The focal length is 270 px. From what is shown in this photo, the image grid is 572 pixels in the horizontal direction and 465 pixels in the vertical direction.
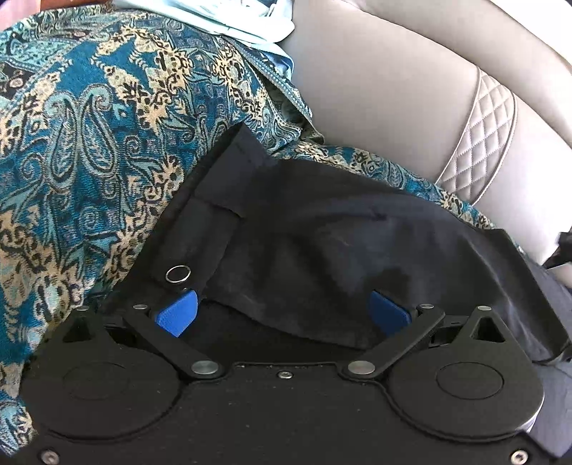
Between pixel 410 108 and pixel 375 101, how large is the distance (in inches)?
2.16

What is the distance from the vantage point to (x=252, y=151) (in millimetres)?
261

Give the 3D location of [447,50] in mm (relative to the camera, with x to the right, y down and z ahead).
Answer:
(260, -278, 299)

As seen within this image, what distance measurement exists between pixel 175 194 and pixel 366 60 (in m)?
0.333

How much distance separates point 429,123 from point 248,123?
0.263 meters

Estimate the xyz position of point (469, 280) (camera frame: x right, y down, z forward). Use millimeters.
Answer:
(182, 55, 212)

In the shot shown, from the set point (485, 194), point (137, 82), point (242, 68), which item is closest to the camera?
point (137, 82)

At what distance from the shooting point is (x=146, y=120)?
185mm

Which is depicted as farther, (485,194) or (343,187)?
(485,194)

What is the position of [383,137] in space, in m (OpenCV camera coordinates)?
(0.149, -0.132, 0.368)

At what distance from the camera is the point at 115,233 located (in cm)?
16.4

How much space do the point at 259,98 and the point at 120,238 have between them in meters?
0.245

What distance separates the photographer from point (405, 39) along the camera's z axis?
12.10 inches

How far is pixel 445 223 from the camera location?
268 millimetres

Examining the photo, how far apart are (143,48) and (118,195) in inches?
6.09

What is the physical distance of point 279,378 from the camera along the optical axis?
0.184ft

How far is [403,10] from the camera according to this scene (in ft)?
0.974

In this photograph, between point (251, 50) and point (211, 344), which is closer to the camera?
point (211, 344)

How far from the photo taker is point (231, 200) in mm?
226

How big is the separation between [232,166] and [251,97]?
12.1 centimetres

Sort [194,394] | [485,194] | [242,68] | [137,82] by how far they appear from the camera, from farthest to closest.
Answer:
[485,194], [242,68], [137,82], [194,394]

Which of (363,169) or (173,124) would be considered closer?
(173,124)

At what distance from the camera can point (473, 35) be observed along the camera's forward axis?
26.8 cm
